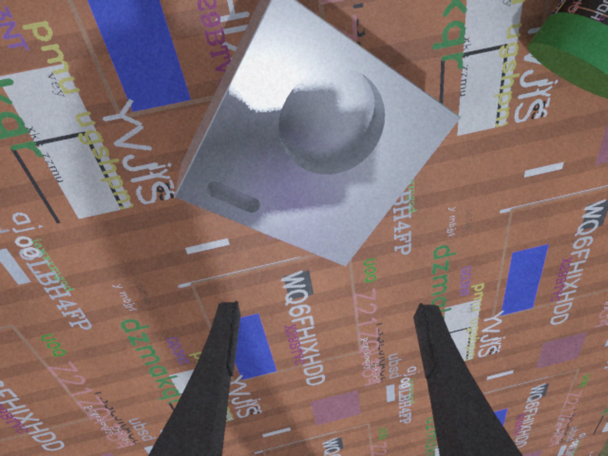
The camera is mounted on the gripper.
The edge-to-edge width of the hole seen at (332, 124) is 2 inches.
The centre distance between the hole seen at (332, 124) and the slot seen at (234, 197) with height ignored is 2 inches.
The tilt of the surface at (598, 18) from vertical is 31°.
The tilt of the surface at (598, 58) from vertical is 55°.
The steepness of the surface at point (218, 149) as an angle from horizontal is 0°.
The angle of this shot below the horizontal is 56°.
